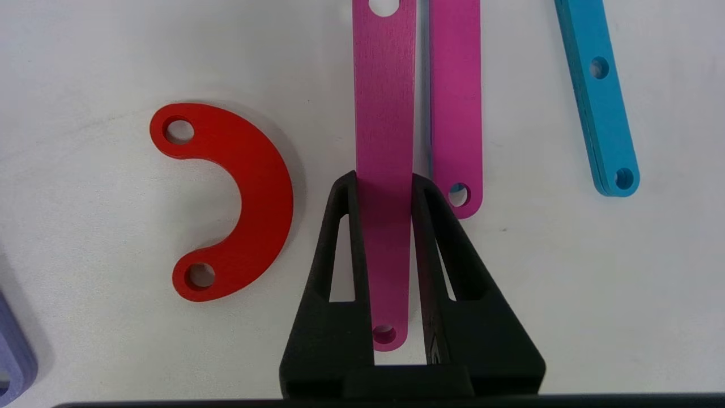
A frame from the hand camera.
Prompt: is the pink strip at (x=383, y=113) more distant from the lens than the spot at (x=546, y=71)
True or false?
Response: False.

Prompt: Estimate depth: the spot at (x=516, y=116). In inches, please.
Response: 6.2 inches.

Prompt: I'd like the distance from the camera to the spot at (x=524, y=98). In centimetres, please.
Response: 15.9 centimetres.

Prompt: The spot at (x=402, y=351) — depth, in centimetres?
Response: 14.7 centimetres.

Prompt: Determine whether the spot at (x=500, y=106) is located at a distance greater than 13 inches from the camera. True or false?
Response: False.

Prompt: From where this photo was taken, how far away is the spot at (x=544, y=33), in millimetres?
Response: 161 millimetres.

